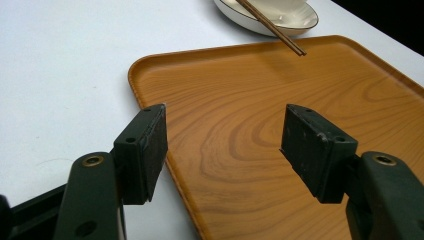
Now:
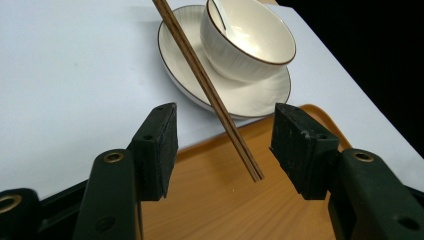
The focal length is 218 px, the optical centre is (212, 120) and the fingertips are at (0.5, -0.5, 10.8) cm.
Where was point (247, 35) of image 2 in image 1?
out of view
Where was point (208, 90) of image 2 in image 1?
[253, 10]
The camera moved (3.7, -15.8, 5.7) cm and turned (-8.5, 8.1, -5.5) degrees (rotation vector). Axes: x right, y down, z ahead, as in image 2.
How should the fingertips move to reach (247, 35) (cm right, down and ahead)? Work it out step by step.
Match in image 1: out of view, so can't triangulate
Depth ~ 27.6 cm
Right of the camera = (x - centre x) * depth / focal length = (247 - 212) * 27.6 / 218 = 4.4 cm
Down from the camera = (y - centre y) * depth / focal length = (35 - 120) * 27.6 / 218 = -10.8 cm
From the fingertips = (right, down, depth) - fingertips = (4.4, -10.8, 27.6) - (0.5, -0.5, 10.8) = (3.9, -10.3, 16.8) cm
Would the fingertips close on that exact spot? no
